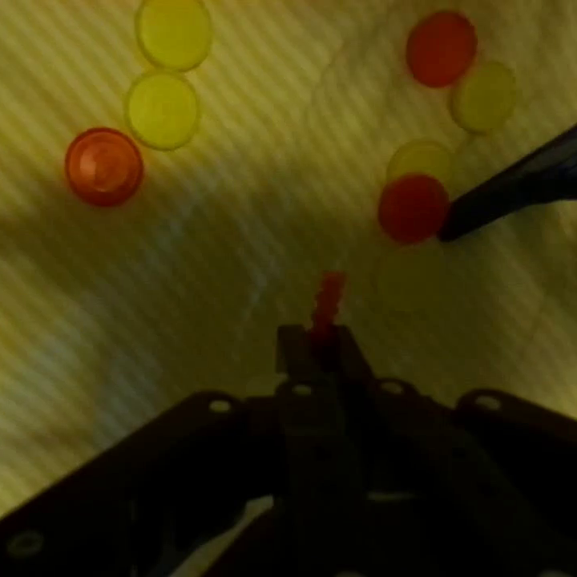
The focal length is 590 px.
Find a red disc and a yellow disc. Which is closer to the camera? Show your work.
Red disc: pixel (413, 201), depth ≈ 27.4 cm
Yellow disc: pixel (174, 25), depth ≈ 24.2 cm
Comparison: 24.2 < 27.4
Answer: yellow disc
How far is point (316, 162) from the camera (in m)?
0.264
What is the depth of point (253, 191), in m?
0.261
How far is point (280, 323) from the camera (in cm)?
27.2
